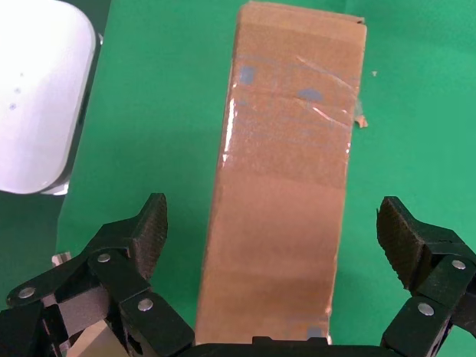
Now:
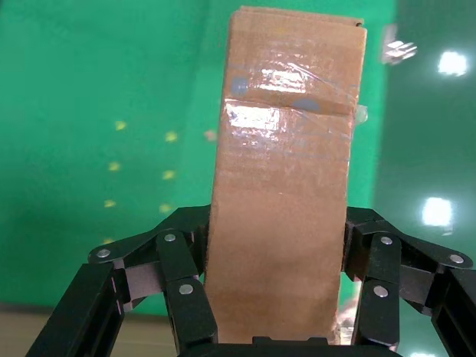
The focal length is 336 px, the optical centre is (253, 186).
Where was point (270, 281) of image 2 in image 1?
moved
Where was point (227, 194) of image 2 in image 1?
moved
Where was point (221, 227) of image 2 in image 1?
moved
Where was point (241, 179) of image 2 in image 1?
moved
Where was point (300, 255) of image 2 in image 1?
moved
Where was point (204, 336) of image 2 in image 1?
on the gripper
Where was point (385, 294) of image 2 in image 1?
on the gripper
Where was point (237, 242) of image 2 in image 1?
moved
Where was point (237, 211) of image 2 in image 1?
moved
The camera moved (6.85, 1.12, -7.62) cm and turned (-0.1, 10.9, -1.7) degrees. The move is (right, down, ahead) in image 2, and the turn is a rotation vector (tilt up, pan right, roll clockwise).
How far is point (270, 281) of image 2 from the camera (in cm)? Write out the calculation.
Same point in image 1: it moved, so can't triangulate
Estimated depth ≈ 12.2 cm
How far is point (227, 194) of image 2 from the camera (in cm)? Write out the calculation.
Same point in image 1: it moved, so can't triangulate
Estimated depth ≈ 12.1 cm
